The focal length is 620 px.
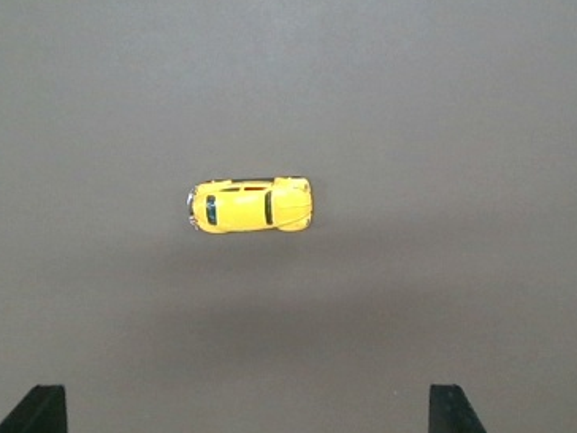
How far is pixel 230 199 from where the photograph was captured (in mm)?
528

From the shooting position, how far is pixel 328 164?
551 millimetres

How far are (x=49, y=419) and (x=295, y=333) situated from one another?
0.45 metres

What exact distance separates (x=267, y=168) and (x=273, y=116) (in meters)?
0.05

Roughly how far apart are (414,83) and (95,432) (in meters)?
0.44

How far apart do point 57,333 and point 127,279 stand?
0.09 meters

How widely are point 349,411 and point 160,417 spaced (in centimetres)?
17.9

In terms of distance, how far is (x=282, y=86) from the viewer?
1.764ft

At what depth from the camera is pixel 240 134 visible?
54.6cm

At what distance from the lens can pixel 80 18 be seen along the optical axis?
52.6 cm

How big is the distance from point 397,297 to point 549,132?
7.97 inches

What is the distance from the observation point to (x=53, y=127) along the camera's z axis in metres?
0.55

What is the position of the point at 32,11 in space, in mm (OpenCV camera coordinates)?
(-226, -180, 525)

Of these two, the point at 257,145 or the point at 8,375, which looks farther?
the point at 8,375

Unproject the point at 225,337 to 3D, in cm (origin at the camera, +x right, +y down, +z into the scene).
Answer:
(-5.8, 11.1, 58.3)

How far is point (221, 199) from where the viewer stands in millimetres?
528

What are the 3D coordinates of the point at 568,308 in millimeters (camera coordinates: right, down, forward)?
(259, 84, 576)

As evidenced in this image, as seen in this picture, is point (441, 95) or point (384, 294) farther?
point (384, 294)

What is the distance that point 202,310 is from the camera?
578 millimetres

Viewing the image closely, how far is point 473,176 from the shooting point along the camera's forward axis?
0.55 meters
